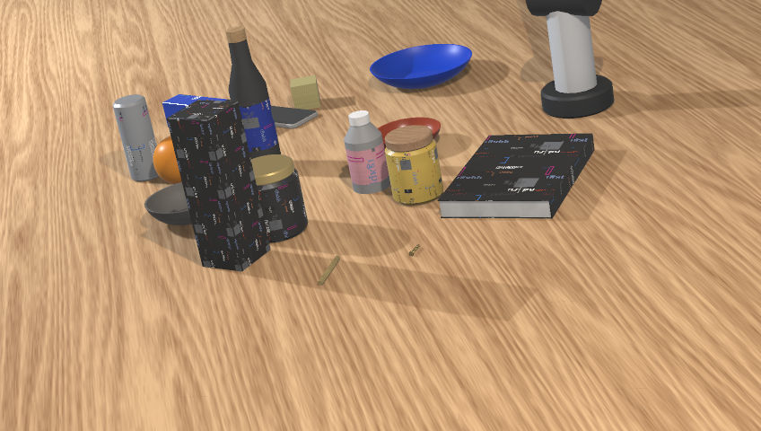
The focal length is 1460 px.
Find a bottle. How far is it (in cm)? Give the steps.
Position in the image: (251, 97)
Opposite edges: (230, 96), (266, 88)
Size in the image = sqrt((266 - 230)^2 + (96 - 88)^2) = 37 px
Real size: about 5.7 cm
Distance = focal length * real size / size in the image = 1460 * 5.7 / 37 = 224.9 cm
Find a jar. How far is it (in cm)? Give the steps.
Position in the image: (280, 197)
Opposite edges: (272, 154), (289, 238)
Size in the image = sqrt((289 - 272)^2 + (238 - 154)^2) = 86 px
Real size: about 12.1 cm
Distance = focal length * real size / size in the image = 1460 * 12.1 / 86 = 205.4 cm
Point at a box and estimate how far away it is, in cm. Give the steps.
Position in the image: (219, 184)
Opposite edges: (200, 100), (238, 270)
Size in the image = sqrt((238 - 200)^2 + (270 - 100)^2) = 174 px
Real size: about 23.5 cm
Distance = focal length * real size / size in the image = 1460 * 23.5 / 174 = 197.2 cm
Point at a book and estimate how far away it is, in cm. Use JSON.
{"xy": [518, 176], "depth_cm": 204.5}
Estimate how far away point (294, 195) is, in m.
2.032
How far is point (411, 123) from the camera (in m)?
2.335
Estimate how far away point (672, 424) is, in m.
1.462
